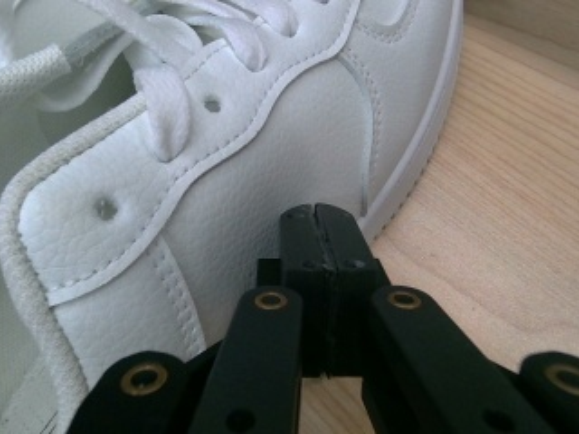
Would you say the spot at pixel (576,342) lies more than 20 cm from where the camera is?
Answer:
Nope.
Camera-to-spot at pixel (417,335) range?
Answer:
Somewhere near 6.3 cm.
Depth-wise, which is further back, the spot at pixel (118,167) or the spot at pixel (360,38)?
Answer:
That's the spot at pixel (360,38).
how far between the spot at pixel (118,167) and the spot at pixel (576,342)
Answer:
About 14.7 cm, straight-line.
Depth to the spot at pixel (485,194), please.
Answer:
I'd say 14.8 cm.
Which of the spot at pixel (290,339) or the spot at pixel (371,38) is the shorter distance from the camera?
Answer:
That would be the spot at pixel (290,339).
